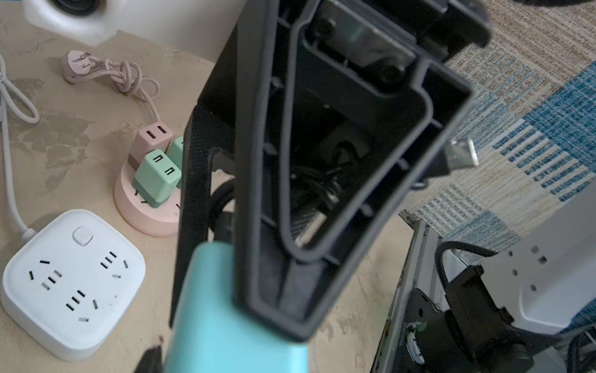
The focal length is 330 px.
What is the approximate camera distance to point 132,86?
17.26 inches

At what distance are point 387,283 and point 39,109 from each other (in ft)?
1.792

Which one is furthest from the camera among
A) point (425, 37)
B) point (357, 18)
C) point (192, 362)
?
point (425, 37)

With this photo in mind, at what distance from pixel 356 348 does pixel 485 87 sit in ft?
1.522

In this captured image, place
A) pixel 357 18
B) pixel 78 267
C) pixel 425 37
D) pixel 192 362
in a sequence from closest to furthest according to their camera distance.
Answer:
pixel 192 362 → pixel 357 18 → pixel 425 37 → pixel 78 267

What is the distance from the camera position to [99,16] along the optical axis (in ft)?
0.314

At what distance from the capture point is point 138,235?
0.344 m

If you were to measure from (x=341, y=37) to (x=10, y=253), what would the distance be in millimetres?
323

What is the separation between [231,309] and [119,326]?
28.3cm

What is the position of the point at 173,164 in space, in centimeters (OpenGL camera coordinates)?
(-13.3, 2.1, -33.4)

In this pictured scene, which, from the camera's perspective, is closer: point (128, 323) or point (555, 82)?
point (128, 323)

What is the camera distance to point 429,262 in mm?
691

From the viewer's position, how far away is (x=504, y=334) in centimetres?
41.3

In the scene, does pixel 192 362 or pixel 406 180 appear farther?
pixel 406 180

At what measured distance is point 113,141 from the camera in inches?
15.25

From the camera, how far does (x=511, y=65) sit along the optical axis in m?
0.626

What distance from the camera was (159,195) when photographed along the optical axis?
0.328 m

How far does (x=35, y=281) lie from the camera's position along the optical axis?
9.12 inches

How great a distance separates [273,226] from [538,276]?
1.262 ft

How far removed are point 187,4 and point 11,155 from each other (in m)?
0.321

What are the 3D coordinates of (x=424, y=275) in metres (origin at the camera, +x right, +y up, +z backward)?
(0.197, -0.131, -0.654)

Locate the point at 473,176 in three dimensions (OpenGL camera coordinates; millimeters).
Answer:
(307, 26, -718)
